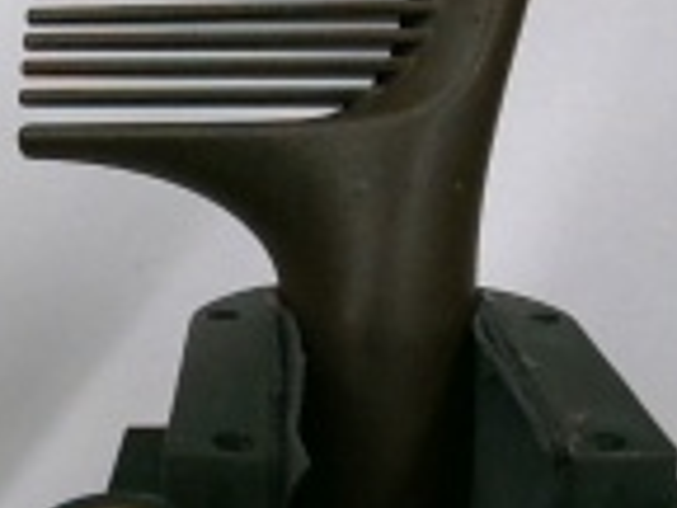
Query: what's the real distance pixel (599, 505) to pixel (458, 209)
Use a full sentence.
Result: The distance separating pixel (599, 505) and pixel (458, 209) is roughly 3.3 cm.
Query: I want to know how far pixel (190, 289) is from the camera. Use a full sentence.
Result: The depth of pixel (190, 289) is 21.7 cm.
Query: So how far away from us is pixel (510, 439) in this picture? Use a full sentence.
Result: Along the camera's viewing axis, pixel (510, 439) is 8.7 cm out.
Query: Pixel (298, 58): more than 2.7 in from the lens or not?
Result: Yes.
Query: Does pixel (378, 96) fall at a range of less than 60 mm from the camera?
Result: No.
